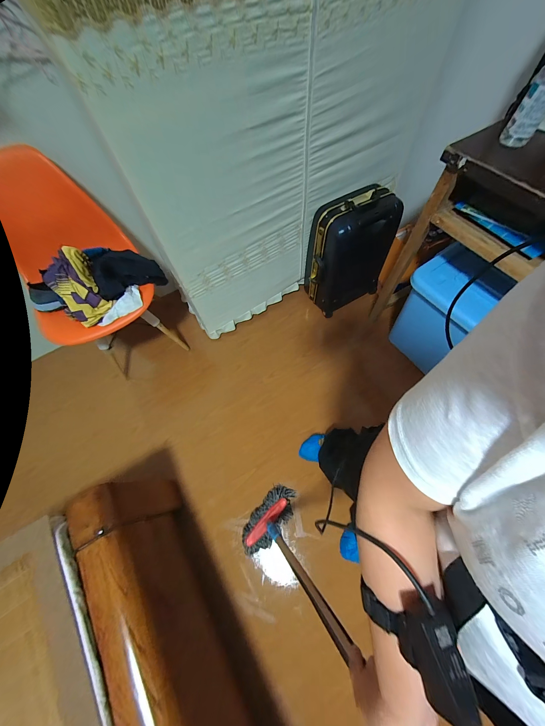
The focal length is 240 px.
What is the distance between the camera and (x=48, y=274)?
0.92 metres

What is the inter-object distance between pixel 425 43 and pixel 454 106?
36.4 centimetres

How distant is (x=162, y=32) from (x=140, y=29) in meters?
0.04

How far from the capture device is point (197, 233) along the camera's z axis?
919 mm

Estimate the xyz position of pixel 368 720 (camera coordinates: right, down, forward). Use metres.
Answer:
(0.094, 0.354, 0.242)

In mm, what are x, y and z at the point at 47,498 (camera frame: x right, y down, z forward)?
(-1002, 605, 1089)

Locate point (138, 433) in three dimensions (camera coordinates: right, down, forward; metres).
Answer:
(-0.661, 0.349, 1.208)

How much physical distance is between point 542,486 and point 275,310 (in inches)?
53.16

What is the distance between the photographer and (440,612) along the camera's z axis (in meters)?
0.20

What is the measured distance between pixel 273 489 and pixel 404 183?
157.6cm

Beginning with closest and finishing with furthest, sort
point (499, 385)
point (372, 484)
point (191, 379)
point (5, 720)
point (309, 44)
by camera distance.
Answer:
point (499, 385)
point (372, 484)
point (5, 720)
point (309, 44)
point (191, 379)

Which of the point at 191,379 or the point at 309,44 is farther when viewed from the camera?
the point at 191,379

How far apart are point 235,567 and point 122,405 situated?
90.9 centimetres

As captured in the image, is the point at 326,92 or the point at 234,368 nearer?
the point at 326,92

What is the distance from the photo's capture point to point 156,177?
78.6 cm

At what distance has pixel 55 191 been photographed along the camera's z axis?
89.7 cm

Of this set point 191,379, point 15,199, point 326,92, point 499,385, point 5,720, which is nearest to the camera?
point 499,385

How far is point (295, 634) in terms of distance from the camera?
87.3 centimetres

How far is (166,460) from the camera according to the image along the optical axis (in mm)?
1150

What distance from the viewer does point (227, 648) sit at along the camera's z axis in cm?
85.5

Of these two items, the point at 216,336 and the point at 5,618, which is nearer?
the point at 5,618

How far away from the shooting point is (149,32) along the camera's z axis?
512 millimetres

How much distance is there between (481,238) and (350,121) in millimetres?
612
